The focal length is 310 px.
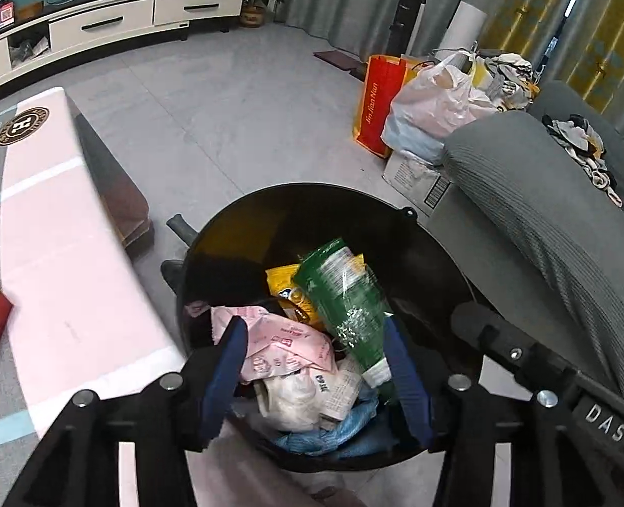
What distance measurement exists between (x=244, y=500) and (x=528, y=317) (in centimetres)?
67.4

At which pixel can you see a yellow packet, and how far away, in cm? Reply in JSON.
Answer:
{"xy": [289, 291], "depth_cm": 29.4}

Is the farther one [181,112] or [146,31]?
[146,31]

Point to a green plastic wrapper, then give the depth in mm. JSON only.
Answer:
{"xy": [344, 297], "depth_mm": 249}

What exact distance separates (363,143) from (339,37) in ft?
4.244

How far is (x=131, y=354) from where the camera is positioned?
151mm

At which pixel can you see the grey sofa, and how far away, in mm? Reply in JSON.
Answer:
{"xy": [545, 203], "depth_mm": 447}

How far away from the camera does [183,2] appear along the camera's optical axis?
1.197m

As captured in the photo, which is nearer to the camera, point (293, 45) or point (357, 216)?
point (357, 216)

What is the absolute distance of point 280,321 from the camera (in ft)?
0.888

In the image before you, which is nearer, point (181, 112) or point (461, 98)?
point (461, 98)

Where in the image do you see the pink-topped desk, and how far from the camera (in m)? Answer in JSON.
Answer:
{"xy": [68, 274], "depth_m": 0.164}

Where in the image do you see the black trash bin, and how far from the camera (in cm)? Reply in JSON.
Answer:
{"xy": [433, 243], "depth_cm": 24.6}

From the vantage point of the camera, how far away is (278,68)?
1360 mm

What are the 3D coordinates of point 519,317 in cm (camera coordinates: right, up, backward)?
(46.7, -14.9, -57.9)

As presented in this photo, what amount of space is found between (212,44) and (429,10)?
1244 millimetres

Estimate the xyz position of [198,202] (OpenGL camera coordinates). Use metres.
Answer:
(-0.289, 0.130, -0.754)

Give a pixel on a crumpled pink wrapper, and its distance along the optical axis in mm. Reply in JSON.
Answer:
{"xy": [284, 342], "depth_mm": 262}

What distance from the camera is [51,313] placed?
0.145m

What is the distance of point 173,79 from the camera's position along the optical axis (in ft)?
3.615

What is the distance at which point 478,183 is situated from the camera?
0.501m

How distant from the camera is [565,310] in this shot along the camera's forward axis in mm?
465

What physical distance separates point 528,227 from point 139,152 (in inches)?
39.75
